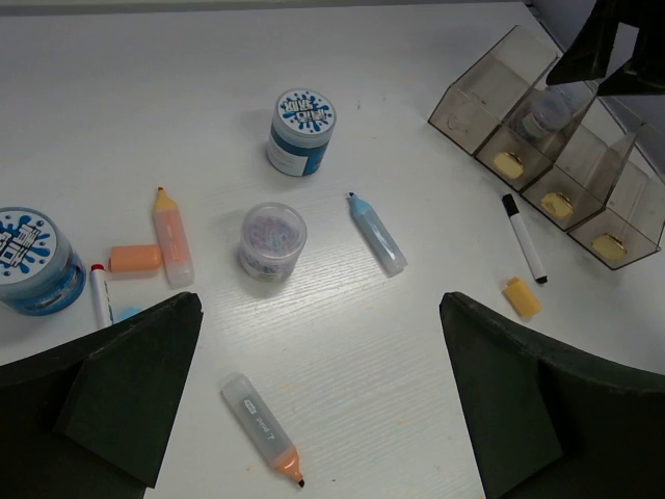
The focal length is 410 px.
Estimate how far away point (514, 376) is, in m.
0.090
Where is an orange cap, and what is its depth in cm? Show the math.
Pixel: (128, 259)
Edges: (110, 260), (161, 257)
Size in the image = √((161 − 110)² + (260 − 257)²) = 51 px
Actual size ≈ 4.2 cm
Distance from the camera = focal length × actual size ÷ size in the image = 410 × 4.2 ÷ 51 = 33.8 cm
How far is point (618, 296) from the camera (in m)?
0.509
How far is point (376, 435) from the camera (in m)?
0.361
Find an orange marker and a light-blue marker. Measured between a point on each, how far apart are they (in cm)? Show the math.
Orange marker: at (167, 218), depth ≈ 38.0 cm
Light-blue marker: at (379, 239), depth ≈ 43.7 cm
Offset across the image ≈ 20.5 cm
Depth offset = 43.7 − 38.0 = 5.7 cm
Straight-line distance = √(offset across the image² + depth offset²) = √(20.5² + 5.7²) = 21.3 cm
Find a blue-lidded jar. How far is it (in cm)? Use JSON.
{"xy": [43, 272], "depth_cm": 28.0}
